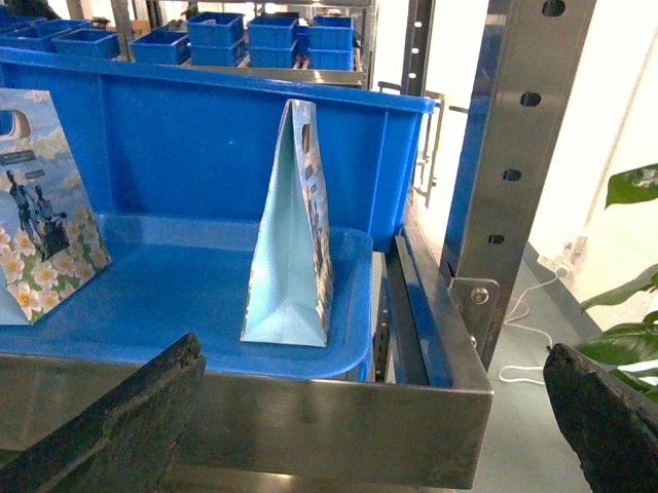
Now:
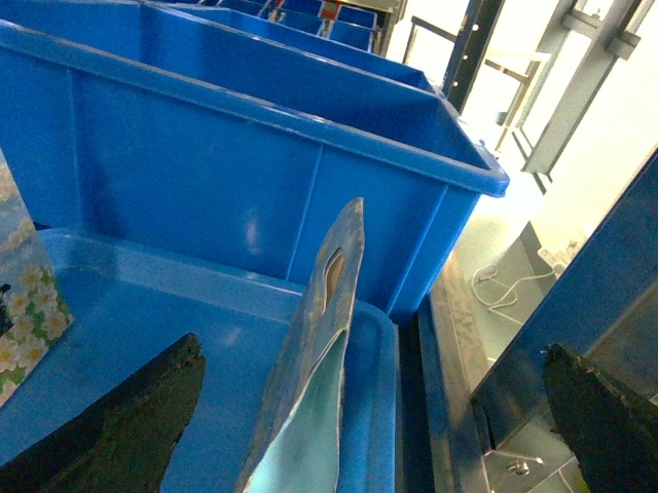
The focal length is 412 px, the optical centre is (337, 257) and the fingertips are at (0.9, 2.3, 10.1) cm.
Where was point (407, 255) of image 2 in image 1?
[372, 177]
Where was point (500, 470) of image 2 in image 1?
[463, 297]
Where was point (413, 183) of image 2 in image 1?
[362, 116]
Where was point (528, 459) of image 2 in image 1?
[485, 281]
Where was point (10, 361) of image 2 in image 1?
[69, 270]
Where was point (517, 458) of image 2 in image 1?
[475, 281]
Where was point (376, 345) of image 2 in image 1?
[355, 247]
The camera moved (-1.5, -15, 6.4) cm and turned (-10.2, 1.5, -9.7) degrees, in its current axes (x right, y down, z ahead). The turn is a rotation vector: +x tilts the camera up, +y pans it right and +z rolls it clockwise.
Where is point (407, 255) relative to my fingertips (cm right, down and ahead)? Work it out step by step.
In image 1: (372, 177)
Lens distortion: small
Without the rotation = (372, 177) rotated by (10.2, -1.5, 9.7) degrees = (383, 105)
Shift in y = 105 - 255 = -150 px
Pixels from centre = 105 - 257 = -152 px
Depth = (focal length * move down - pixels from centre * move ahead) / shift = (412 * (-15) - (-152) * 6.4) / (-150) = (-6180 - (-972.8)) / (-150) = -5207.2 / (-150) = 34.7 cm
Right of the camera = (x - centre x) * depth / focal length = (407 - 337) * 34.7 / 412 = 5.9 cm
Down from the camera = (y - centre y) * depth / focal length = (255 - 257) * 34.7 / 412 = -0.2 cm
Offset = (right, down, depth) - fingertips = (5.9, -0.2, 34.7) - (0.9, 2.3, 10.1) = (5.0, -2.5, 24.6) cm
Between the fingers? no
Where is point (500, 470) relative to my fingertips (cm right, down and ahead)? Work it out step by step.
In image 1: (463, 297)
Lens distortion: small
Without the rotation = (463, 297) rotated by (10.2, -1.5, 9.7) degrees = (448, 243)
Shift in y = 243 - 470 = -227 px
Pixels from centre = 243 - 257 = -14 px
Depth = (focal length * move down - pixels from centre * move ahead) / shift = (412 * (-15) - (-14) * 6.4) / (-227) = (-6180 - (-89.6)) / (-227) = -6090.4 / (-227) = 26.8 cm
Right of the camera ≈ 10.7 cm
Down from the camera ≈ 14.0 cm
Offset = (right, down, depth) - fingertips = (10.7, 14.0, 26.8) - (0.9, 2.3, 10.1) = (9.8, 11.7, 16.7) cm
Between the fingers? no
